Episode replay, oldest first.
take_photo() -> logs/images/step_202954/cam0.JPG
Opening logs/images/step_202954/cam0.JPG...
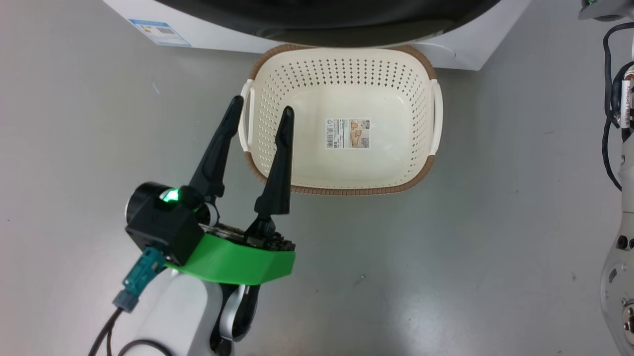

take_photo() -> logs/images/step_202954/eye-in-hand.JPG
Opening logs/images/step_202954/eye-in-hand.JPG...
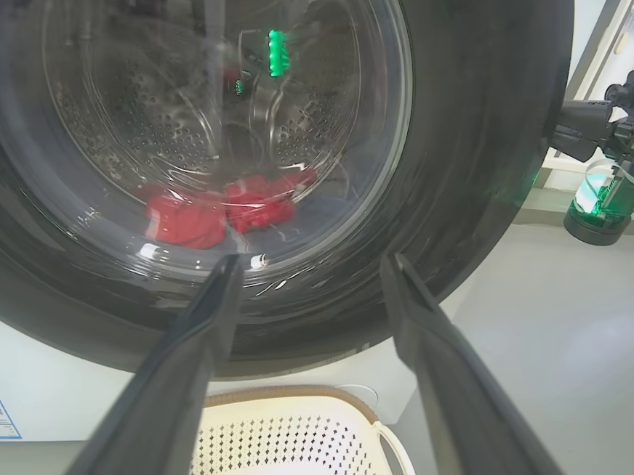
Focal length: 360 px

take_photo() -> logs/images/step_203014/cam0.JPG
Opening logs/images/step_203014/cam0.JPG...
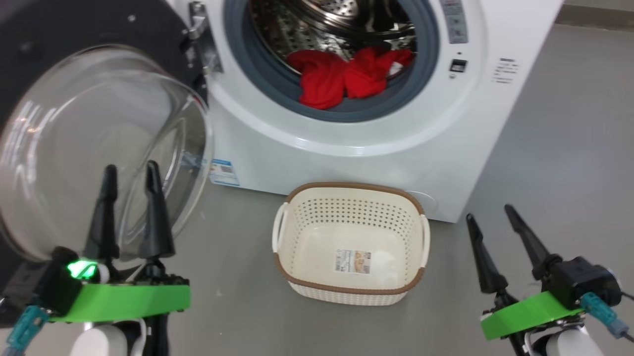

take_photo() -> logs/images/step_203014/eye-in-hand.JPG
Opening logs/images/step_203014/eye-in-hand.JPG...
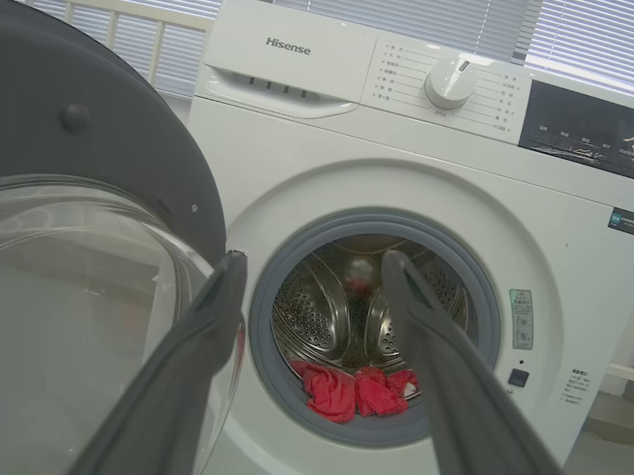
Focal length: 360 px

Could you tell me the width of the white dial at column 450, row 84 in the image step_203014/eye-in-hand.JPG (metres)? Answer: ~0.062m
